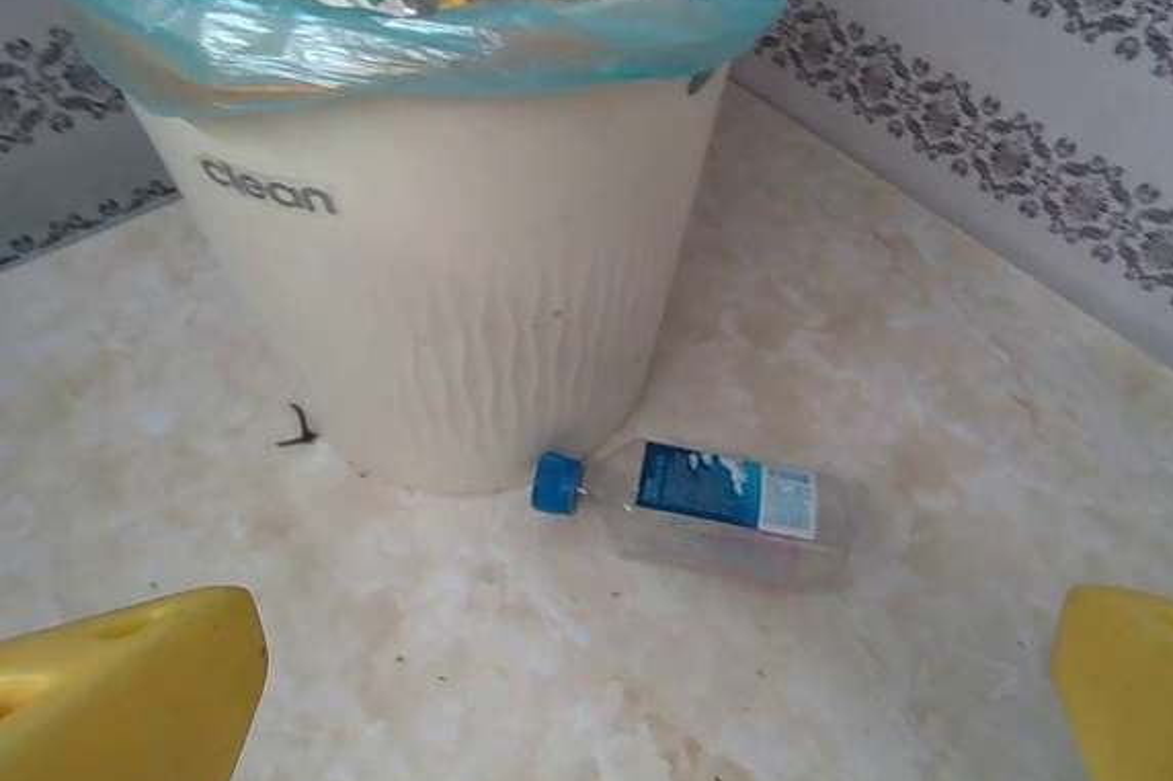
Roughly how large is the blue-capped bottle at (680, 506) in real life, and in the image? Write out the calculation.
Real size ≈ 18.0 cm
Edge pixels: (536, 477), (848, 540)
Apparent size = √((848 − 536)² + (540 − 477)²) = 318 px
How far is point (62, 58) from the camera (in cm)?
52.8
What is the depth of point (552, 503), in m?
0.412
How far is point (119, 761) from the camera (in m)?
0.070
